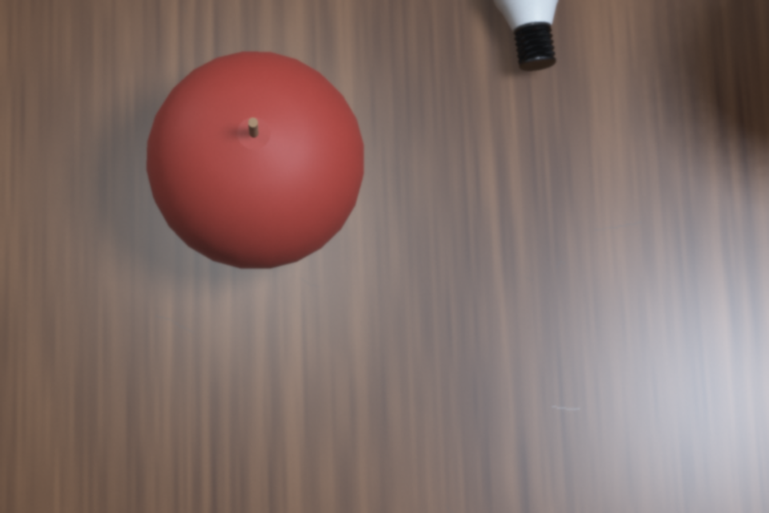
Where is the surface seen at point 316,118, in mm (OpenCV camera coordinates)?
(-18, -37, 370)

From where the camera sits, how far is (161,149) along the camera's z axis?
1.222 feet

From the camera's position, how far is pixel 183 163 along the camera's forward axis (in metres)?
0.367

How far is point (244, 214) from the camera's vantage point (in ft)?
1.201

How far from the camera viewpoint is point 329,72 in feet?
1.404

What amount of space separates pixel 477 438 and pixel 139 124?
0.458ft

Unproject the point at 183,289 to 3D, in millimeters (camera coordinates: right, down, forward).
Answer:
(-60, 10, 412)

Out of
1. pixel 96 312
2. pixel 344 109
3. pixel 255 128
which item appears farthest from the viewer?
pixel 96 312

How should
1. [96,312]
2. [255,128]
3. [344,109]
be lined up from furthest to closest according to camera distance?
[96,312] → [344,109] → [255,128]

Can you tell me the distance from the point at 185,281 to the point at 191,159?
58 millimetres

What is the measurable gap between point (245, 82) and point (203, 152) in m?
0.022

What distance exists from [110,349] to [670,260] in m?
0.172

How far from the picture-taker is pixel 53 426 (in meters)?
0.402

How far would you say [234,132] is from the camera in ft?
1.193

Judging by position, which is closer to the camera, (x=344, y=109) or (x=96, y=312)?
(x=344, y=109)

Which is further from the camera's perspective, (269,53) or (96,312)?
(96,312)

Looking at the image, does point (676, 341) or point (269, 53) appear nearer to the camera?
point (269, 53)

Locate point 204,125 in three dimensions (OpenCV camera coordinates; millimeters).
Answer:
(-48, -35, 365)

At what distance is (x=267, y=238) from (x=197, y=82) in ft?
0.153

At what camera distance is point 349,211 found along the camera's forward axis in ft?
1.269

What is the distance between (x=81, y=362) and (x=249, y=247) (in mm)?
70

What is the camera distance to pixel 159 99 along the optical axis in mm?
423

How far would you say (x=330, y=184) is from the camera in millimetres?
372
